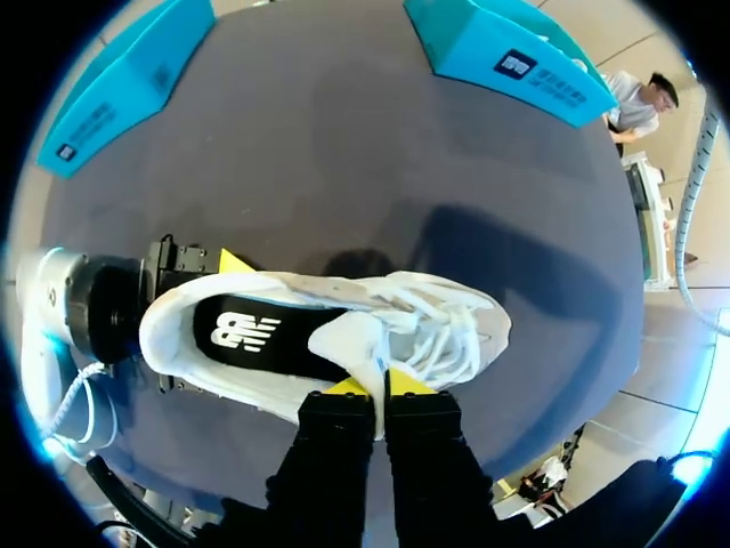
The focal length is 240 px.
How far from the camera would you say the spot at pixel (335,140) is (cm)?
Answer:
21.9 cm
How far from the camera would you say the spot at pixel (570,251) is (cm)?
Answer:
28.4 cm
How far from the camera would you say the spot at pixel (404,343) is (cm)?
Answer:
13.8 cm
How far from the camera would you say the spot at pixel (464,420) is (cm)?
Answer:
24.6 cm
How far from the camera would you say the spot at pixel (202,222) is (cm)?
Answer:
19.2 cm
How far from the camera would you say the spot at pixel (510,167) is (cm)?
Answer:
26.1 cm
